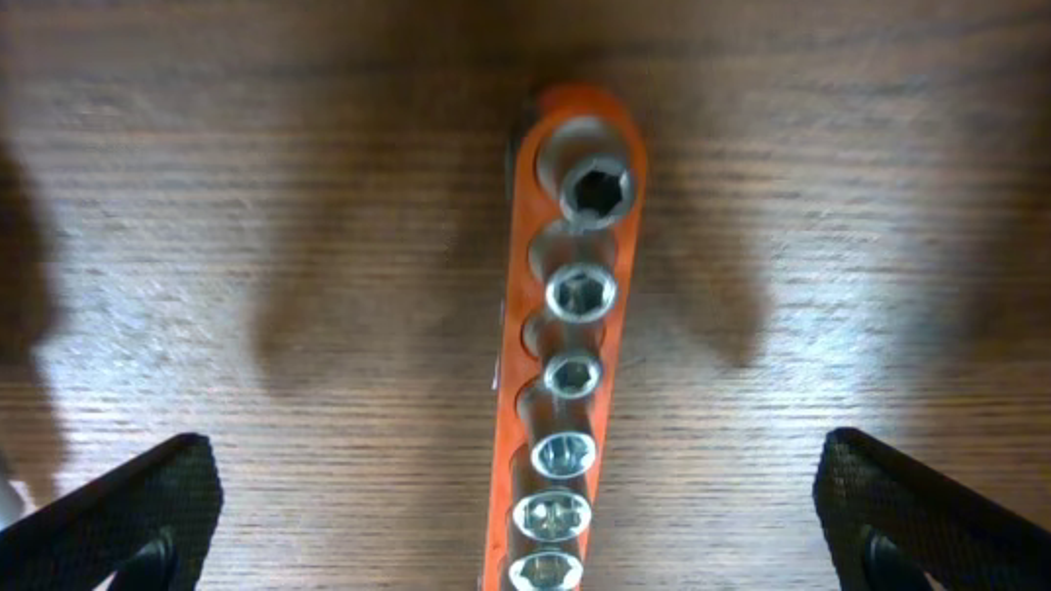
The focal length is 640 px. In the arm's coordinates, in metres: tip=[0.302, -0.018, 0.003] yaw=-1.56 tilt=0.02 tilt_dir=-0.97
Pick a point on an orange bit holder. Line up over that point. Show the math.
Orange bit holder: at (570, 102)
Where the gripper would land: (516, 464)
Error right in the image ≈ 0.006 m
Error up in the image ≈ 0.053 m
Image right, in the arm's axes = (cos(yaw), sin(yaw)) = (cos(-1.56), sin(-1.56)) = (0.011, -1.000)
Image up, in the arm's axes = (-sin(yaw), cos(yaw)) = (1.000, 0.011)
Move = error right × image right + error up × image up = 0.006 × (0.011, -1.000) + 0.053 × (1.000, 0.011) = (0.053, -0.005) m
New position = tip + move = (0.302, -0.018) + (0.053, -0.005) = (0.355, -0.023) m
Length of the move = √(0.053² + (-0.005)²) = 0.053 m
Already lined up (within 0.02 m)? 0.053 ≥ 0.02, so no
